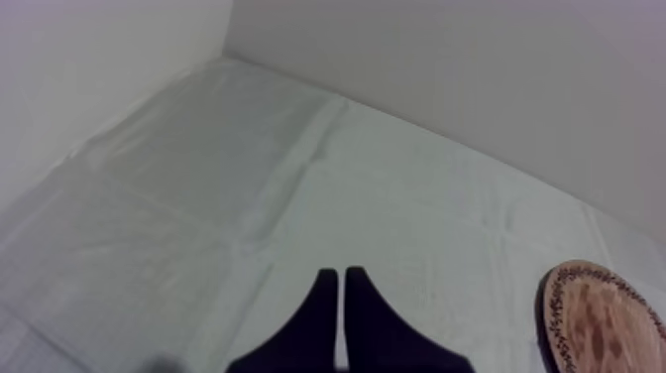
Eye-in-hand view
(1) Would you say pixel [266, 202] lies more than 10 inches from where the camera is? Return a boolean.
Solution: true
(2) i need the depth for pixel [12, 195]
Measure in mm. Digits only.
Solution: 302
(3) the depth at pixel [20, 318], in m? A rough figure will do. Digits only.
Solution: 0.22
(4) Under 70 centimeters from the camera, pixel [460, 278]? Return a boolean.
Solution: true
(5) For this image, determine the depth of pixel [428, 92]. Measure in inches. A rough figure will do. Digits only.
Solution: 25
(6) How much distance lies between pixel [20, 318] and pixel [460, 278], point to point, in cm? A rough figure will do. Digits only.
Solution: 43
